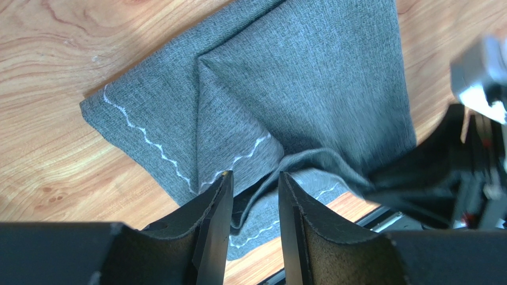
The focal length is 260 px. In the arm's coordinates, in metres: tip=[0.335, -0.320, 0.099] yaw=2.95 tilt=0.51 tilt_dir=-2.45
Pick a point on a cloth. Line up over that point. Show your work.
Cloth: at (268, 95)
Where the gripper would land: (229, 132)
Gap right in the picture ~ 0.040 m
Gap up in the picture ~ 0.021 m
Picture right, in the arm's axes = (cos(yaw), sin(yaw)) = (cos(2.95), sin(2.95)) = (-0.982, 0.190)
Picture up, in the arm's axes = (-sin(yaw), cos(yaw)) = (-0.190, -0.982)
Move = gap right * picture right + gap up * picture up = 0.040 * (-0.982, 0.190) + 0.021 * (-0.190, -0.982) = (-0.043, -0.013) m
Goal = tip + move = (0.335, -0.320) + (-0.043, -0.013) = (0.292, -0.333) m
Distance to move = sqrt((-0.043)**2 + (-0.013)**2) = 0.045 m
Lined up to begin with (within 0.02 m)? 0.045 >= 0.02, so no
